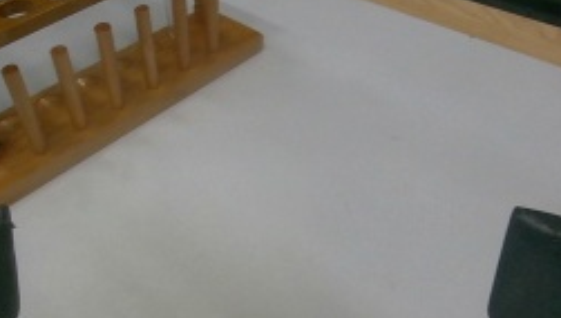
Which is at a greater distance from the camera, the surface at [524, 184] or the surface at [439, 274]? The surface at [524, 184]
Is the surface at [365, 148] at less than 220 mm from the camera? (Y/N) N
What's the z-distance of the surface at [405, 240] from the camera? 272 mm
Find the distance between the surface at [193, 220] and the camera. 272 mm
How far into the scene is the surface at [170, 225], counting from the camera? 269 mm
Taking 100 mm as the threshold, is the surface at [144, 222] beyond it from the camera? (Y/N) Y
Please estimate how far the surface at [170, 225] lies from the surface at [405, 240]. 129 mm
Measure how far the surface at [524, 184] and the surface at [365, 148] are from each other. 91 mm
